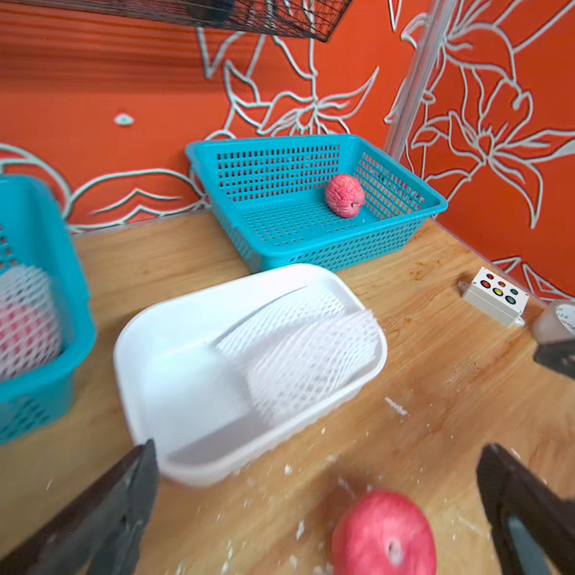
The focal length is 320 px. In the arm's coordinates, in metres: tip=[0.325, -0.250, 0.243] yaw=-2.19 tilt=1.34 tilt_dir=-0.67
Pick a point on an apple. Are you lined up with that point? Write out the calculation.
Apple: pixel (383, 535)
Where the gripper would land, going straight down: below the picture
Offset right in the picture: about 0.075 m
Offset up in the picture: about 0.021 m
Picture right, in the arm's axes = (cos(yaw), sin(yaw)) = (cos(-2.19), sin(-2.19)) = (-0.580, -0.814)
Picture up, in the arm's axes = (-sin(yaw), cos(yaw)) = (0.814, -0.580)
Move = offset right * picture right + offset up * picture up = 0.075 * (-0.580, -0.814) + 0.021 * (0.814, -0.580) = (-0.026, -0.073) m
Goal = tip + move = (0.325, -0.250) + (-0.026, -0.073) = (0.299, -0.323) m
Length of the move = sqrt((-0.026)^2 + (-0.073)^2) = 0.077 m
Lined up (within 0.02 m)? 0.077 >= 0.02, so no
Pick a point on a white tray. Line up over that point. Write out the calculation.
White tray: pixel (182, 390)
Where the gripper would land, going straight down: below the picture
Offset right in the picture: about -0.099 m
Offset up in the picture: about 0.139 m
Picture right, in the arm's axes = (cos(yaw), sin(yaw)) = (cos(-2.19), sin(-2.19)) = (-0.580, -0.814)
Picture up, in the arm's axes = (-sin(yaw), cos(yaw)) = (0.814, -0.580)
Move = offset right * picture right + offset up * picture up = -0.099 * (-0.580, -0.814) + 0.139 * (0.814, -0.580) = (0.171, 0.000) m
Goal = tip + move = (0.325, -0.250) + (0.171, 0.000) = (0.496, -0.250) m
Length of the move = sqrt(0.171^2 + 0.000^2) = 0.171 m
Already lined up (within 0.02 m)? 0.171 >= 0.02, so no
